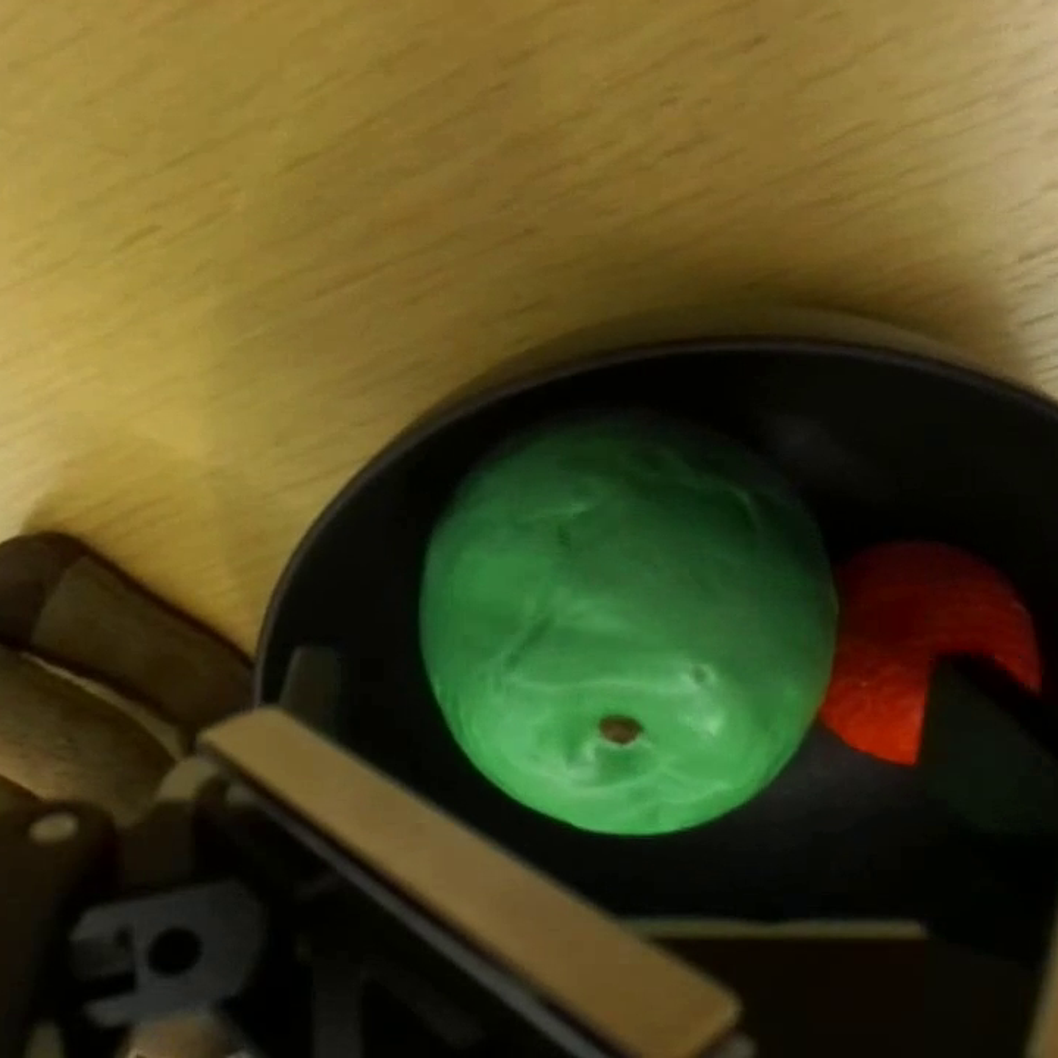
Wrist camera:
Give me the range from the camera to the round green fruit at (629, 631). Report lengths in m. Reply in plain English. The camera is separated from the round green fruit at (629, 631) by 0.172 m.
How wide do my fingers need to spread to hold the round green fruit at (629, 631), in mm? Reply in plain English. The true width of the round green fruit at (629, 631) is 72 mm.
